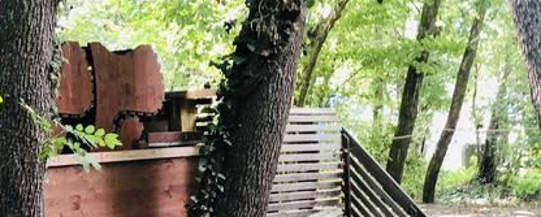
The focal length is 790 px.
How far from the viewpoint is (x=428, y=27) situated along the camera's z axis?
1559 cm

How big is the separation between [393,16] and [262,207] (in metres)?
8.19

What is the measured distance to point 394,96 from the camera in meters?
20.6

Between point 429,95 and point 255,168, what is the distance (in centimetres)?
1215

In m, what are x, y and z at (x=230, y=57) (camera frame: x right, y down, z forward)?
(-0.35, -0.44, 6.83)

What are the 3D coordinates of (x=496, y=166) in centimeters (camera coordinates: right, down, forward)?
(519, 137, 1863)

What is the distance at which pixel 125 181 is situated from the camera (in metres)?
7.15

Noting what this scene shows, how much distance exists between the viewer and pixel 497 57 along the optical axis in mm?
19170

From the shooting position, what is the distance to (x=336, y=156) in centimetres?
927

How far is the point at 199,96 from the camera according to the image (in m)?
8.28

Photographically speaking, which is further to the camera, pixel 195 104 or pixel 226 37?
pixel 226 37

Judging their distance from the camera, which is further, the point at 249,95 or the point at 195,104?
the point at 195,104

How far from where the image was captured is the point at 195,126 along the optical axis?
860 cm

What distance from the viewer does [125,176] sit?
23.5 ft

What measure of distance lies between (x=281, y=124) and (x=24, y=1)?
2.81 m

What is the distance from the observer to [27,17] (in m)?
4.60

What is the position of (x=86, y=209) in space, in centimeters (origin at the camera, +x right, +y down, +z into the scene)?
(-158, 87, 666)

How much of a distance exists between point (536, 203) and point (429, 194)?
225 cm

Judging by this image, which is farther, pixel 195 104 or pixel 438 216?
pixel 438 216

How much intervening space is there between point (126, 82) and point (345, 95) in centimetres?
1020

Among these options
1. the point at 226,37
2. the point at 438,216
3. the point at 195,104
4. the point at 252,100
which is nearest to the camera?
the point at 252,100

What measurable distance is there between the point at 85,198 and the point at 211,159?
113cm

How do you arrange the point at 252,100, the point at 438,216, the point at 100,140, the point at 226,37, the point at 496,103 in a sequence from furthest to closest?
the point at 496,103 > the point at 438,216 > the point at 226,37 > the point at 252,100 > the point at 100,140
